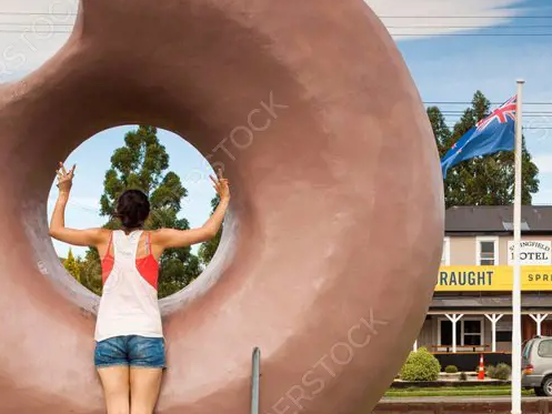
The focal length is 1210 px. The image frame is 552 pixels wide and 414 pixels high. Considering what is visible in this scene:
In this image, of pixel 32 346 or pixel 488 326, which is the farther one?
pixel 488 326

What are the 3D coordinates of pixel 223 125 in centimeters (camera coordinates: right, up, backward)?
(-28, 43, -643)

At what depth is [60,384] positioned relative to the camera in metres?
6.21

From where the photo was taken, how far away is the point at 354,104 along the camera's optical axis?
6.28m

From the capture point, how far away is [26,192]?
6.63m

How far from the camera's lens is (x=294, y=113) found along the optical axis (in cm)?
631

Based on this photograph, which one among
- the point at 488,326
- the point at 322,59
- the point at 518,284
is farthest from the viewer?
the point at 488,326

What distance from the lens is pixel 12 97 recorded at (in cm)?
633

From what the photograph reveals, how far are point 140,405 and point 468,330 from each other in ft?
118

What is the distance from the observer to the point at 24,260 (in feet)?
21.3

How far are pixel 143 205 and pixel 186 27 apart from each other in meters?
0.97

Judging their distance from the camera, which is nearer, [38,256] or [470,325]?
[38,256]

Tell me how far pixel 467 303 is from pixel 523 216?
399 centimetres

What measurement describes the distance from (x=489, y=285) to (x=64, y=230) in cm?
3425

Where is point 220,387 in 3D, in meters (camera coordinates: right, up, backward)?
(-0.28, -0.93, -6.20)

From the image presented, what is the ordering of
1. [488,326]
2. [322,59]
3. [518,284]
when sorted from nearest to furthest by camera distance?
1. [322,59]
2. [518,284]
3. [488,326]

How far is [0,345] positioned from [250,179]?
1557 mm

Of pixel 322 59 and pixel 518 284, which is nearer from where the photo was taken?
pixel 322 59

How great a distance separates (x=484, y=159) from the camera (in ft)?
195

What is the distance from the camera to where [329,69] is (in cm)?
627

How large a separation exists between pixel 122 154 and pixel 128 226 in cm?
1920

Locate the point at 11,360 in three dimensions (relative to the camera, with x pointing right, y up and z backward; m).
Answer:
(-1.36, -0.79, -6.22)
